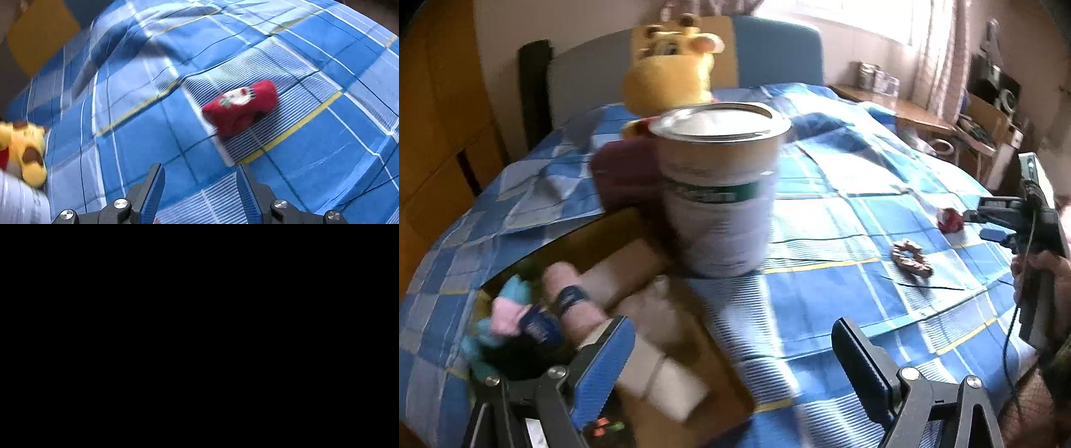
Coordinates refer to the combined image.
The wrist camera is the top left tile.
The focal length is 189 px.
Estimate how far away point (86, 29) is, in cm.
59.8
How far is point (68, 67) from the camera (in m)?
0.541
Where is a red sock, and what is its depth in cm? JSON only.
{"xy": [242, 105], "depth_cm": 18.1}
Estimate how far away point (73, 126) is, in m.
0.325
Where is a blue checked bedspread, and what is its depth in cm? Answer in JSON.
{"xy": [311, 74], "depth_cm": 21.9}
